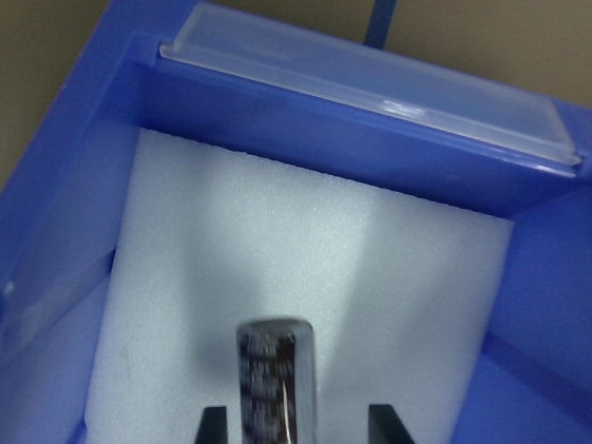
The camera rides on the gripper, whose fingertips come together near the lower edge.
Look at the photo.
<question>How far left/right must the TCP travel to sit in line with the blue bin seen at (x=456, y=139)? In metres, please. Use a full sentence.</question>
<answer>The side offset from the fingertips to the blue bin seen at (x=456, y=139) works out to 0.059 m right.</answer>
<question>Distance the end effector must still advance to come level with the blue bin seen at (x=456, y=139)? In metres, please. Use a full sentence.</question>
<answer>Looking down the gripper's axis, the fingertips are behind the blue bin seen at (x=456, y=139) by 0.025 m.</answer>
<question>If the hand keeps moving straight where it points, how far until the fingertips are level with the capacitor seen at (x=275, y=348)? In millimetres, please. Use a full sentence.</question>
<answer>In the gripper's forward direction, the gap from the tips to the capacitor seen at (x=275, y=348) measures 25 mm.</answer>
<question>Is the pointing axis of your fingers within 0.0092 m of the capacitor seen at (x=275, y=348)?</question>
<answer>Nope.</answer>
